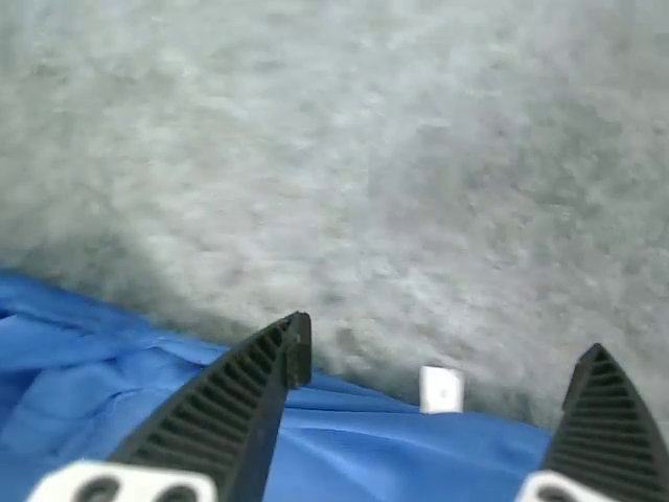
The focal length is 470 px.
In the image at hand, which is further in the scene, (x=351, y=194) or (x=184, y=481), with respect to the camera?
(x=351, y=194)

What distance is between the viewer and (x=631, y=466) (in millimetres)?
79

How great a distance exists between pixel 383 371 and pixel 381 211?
64 millimetres

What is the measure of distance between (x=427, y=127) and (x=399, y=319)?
7.2 centimetres

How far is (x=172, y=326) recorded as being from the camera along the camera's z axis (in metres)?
0.18

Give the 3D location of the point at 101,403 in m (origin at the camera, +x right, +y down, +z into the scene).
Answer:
(-0.088, 0.055, 0.171)

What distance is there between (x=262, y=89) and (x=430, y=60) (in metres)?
0.06

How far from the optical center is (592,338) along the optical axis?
0.18 meters

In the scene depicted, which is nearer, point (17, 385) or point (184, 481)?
point (184, 481)

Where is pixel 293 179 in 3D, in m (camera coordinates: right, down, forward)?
(-0.018, -0.026, 0.169)

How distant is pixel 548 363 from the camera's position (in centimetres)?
18.5

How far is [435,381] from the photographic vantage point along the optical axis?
7.33 inches

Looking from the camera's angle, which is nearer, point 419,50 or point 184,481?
point 184,481

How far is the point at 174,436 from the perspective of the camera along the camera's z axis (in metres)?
0.08

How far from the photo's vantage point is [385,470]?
18.2 cm

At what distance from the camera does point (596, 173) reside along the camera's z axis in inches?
6.58

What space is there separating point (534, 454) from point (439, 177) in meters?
0.11
